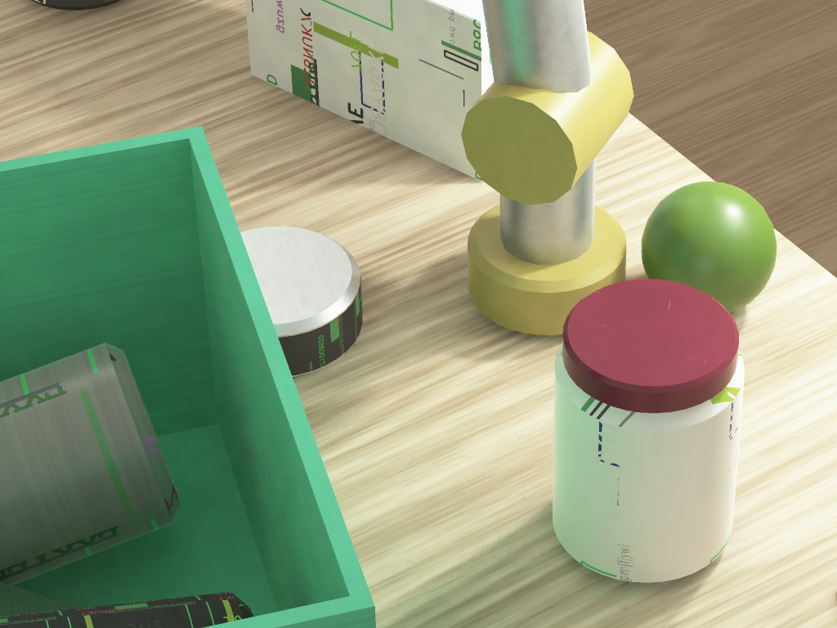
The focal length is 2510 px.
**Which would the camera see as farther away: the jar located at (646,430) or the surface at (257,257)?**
the surface at (257,257)

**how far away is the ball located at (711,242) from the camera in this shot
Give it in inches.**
48 in

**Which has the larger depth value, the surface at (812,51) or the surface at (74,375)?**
the surface at (812,51)

